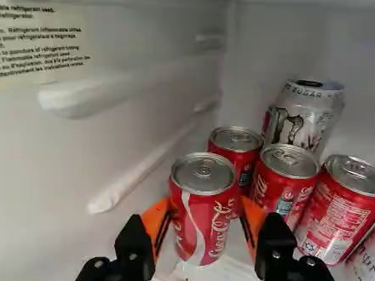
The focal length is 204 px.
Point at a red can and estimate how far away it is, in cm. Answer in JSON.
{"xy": [203, 210], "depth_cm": 15.5}
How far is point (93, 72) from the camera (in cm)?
12.6
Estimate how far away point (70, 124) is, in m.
0.123
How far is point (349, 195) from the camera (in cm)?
16.0
